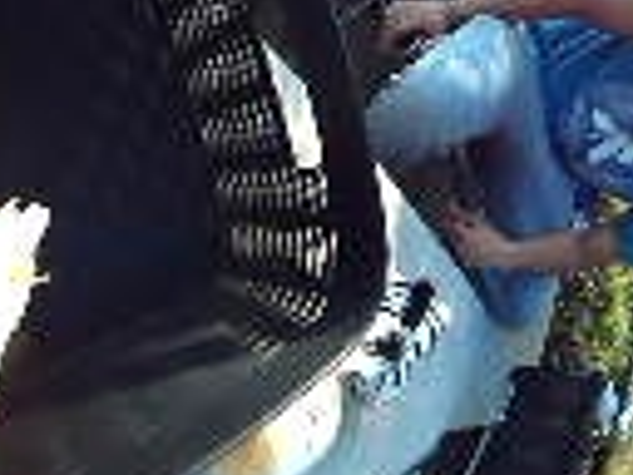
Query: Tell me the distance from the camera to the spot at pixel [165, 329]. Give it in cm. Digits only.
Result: 23.8
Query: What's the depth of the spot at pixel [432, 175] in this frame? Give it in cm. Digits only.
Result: 118.2
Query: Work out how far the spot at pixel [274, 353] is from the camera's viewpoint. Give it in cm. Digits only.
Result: 20.7
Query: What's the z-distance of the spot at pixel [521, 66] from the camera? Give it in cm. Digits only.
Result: 64.3
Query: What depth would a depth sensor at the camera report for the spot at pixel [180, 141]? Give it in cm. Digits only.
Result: 26.5
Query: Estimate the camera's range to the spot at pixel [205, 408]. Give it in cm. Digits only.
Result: 16.9
